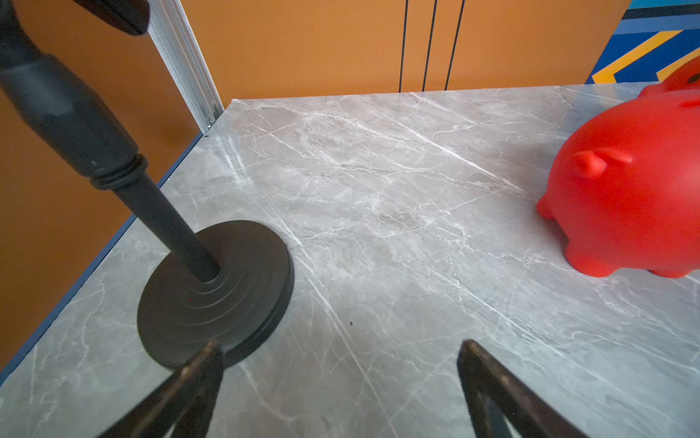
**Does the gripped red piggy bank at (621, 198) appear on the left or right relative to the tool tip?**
right

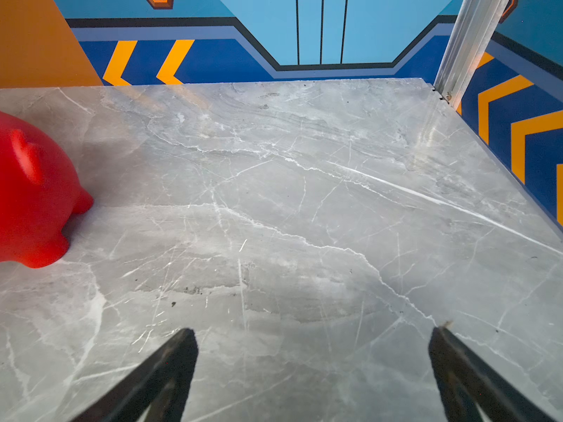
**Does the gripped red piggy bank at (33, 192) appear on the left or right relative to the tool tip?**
left

